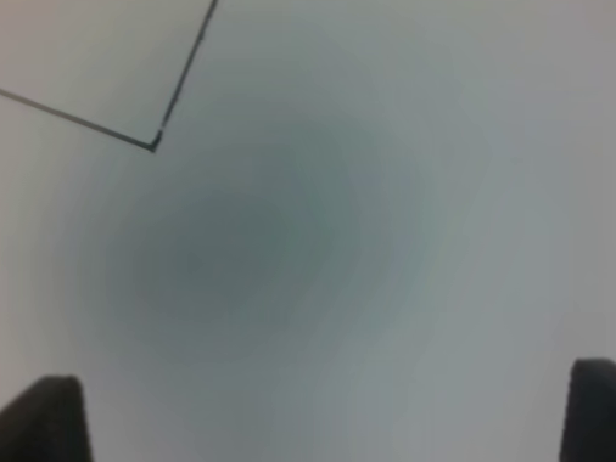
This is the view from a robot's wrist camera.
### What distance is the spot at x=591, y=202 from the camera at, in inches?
17.3 in

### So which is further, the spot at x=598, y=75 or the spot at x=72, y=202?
the spot at x=598, y=75

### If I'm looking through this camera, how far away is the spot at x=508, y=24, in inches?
16.5 in

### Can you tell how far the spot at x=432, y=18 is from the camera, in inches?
15.9 in

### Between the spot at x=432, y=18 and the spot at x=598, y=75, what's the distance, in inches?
4.4 in

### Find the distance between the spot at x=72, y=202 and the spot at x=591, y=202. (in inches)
11.4 in

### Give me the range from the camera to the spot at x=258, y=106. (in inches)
14.4 in

